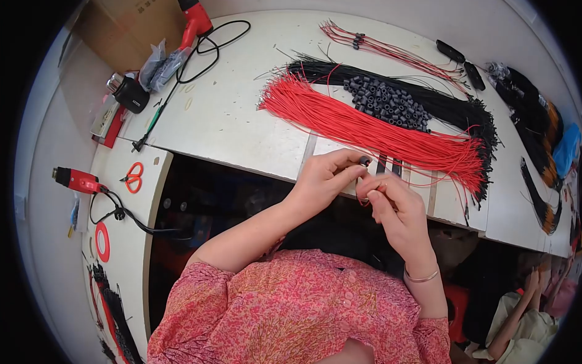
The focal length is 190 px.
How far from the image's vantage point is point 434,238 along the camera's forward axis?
72.4 centimetres

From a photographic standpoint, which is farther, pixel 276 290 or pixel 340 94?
pixel 340 94

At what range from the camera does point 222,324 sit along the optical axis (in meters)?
0.151

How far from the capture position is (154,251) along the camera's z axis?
0.655 m

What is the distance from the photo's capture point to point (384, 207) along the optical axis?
201 mm

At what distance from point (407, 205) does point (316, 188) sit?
0.390 ft

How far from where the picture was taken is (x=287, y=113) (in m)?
0.342

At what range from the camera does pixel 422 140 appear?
28.3 cm

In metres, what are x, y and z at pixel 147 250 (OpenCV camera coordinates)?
(-0.371, 0.169, 0.354)

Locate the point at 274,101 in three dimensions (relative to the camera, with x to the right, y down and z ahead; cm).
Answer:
(-3.4, -15.9, 34.8)

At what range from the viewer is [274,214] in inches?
11.01

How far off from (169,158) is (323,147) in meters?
0.363

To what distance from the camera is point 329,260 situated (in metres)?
0.317

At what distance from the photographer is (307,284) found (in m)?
0.221

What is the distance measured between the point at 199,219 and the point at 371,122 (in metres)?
0.821

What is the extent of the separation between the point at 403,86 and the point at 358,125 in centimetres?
16.2

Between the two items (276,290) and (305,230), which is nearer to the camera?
(276,290)

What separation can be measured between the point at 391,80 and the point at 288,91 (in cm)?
22.5

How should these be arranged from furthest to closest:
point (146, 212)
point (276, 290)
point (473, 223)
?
point (146, 212) → point (473, 223) → point (276, 290)

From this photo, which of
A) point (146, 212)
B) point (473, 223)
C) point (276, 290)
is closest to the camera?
point (276, 290)

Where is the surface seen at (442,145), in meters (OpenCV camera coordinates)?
(0.291, -0.074, 0.275)

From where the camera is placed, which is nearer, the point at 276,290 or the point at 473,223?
the point at 276,290

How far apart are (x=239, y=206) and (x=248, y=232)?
0.766 metres
